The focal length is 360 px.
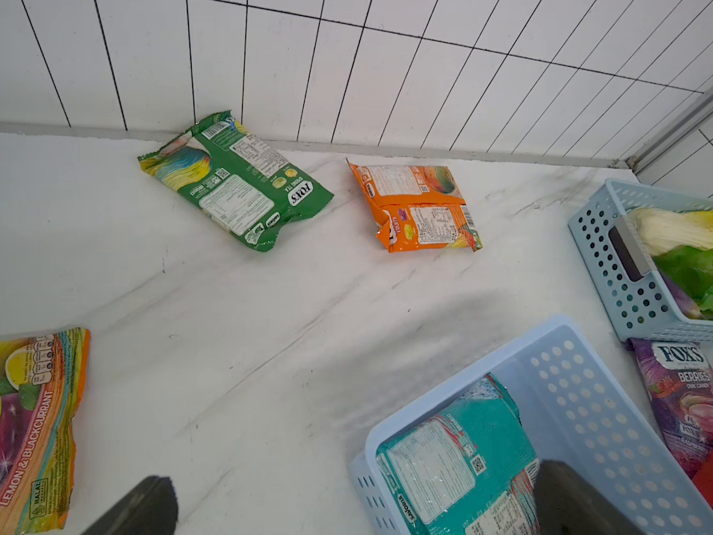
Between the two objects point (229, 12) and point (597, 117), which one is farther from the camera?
point (597, 117)

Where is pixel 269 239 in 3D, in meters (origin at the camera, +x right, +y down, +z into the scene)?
(-0.091, -0.027, 0.376)

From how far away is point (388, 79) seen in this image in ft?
1.509

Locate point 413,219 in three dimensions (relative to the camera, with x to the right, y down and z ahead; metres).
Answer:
(0.069, -0.053, 0.448)

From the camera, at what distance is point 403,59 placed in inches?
17.54

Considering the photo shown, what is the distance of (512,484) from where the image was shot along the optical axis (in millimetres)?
316

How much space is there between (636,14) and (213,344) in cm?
64.5

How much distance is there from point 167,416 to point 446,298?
319mm

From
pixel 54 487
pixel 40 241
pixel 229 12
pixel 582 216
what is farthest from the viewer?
pixel 582 216

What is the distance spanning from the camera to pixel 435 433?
0.316 meters

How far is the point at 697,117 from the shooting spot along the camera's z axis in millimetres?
665

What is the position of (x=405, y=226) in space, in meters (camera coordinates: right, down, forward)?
(0.058, -0.045, 0.439)

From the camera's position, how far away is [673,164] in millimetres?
705

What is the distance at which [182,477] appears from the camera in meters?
0.264

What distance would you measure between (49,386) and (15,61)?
302 mm

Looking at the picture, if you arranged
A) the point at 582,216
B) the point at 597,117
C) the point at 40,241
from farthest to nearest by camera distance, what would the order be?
the point at 597,117
the point at 582,216
the point at 40,241

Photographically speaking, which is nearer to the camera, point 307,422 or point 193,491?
point 193,491

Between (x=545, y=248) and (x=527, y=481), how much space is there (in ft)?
1.079

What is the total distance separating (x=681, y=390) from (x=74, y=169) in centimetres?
73.4

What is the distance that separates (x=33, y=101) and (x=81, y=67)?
6.7cm

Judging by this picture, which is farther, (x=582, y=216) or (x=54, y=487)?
(x=582, y=216)

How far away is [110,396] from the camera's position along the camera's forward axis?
0.896ft

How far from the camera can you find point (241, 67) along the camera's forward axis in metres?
0.403
